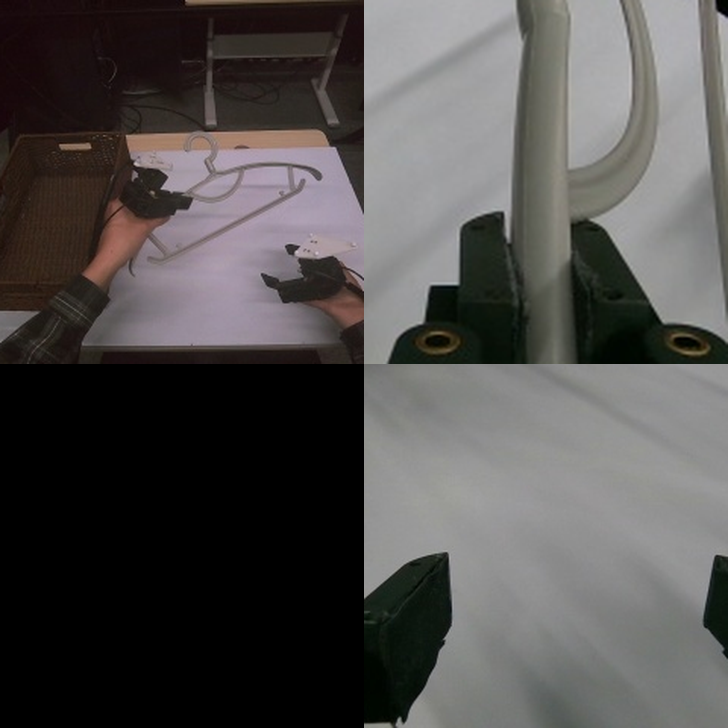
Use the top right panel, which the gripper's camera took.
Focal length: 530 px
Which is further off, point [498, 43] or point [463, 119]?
point [498, 43]

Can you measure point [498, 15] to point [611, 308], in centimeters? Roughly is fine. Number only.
37

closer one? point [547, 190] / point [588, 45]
point [547, 190]

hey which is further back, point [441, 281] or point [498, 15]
point [498, 15]

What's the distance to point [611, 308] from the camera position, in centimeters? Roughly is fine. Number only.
8

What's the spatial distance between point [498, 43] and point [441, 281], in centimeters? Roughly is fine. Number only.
20

